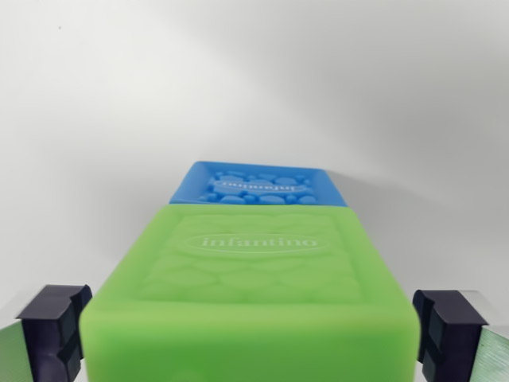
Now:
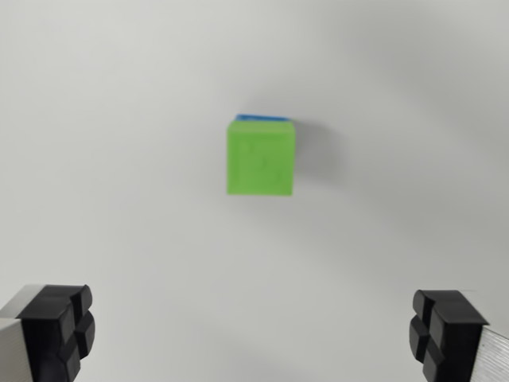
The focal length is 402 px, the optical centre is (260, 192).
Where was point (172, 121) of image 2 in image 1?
[32, 179]
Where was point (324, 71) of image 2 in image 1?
[422, 48]
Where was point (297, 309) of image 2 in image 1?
out of view
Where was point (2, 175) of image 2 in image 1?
out of view
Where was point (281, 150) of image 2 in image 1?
out of view
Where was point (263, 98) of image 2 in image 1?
[261, 120]
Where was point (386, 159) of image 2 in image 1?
out of view
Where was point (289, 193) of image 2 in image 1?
out of view
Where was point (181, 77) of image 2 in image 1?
[45, 69]
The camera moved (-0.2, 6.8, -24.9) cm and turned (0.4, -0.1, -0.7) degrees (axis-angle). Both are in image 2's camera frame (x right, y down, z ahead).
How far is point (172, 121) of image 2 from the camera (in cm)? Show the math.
Same point in image 1: (32, 179)
Lens distortion: small
Without the rotation = (32, 179) rotated by (-0.4, 0.1, 0.7) degrees = (33, 179)
Disparity in x = 33 - 172 = -139 px
Pixels from centre = 33 - 260 = -227 px
Depth = (focal length × move right - pixels from centre × move ahead) / disparity = (402 × (-0.2) - (-227) × (-24.9)) / (-139) = (-80.4 - 5652.3) / (-139) = -5732.7 / (-139) = 41.2 cm
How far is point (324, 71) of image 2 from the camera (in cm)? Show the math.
Same point in image 1: (422, 48)
Lens distortion: small
Without the rotation = (422, 48) rotated by (-0.4, 0.1, 0.7) degrees = (424, 53)
Disparity in x = 424 - 324 = 100 px
Pixels from centre = 424 - 260 = 164 px
Depth = (focal length × move right - pixels from centre × move ahead) / disparity = (402 × (-0.2) - 164 × (-24.9)) / 100 = (-80.4 - (-4083.6)) / 100 = 4003.2 / 100 = 40.0 cm
